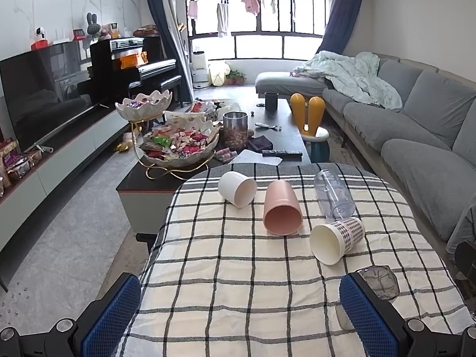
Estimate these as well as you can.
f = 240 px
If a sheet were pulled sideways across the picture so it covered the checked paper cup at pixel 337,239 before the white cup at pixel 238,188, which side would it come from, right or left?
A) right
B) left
A
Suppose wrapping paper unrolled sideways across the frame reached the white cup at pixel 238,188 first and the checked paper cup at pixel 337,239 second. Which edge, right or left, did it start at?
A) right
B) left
B
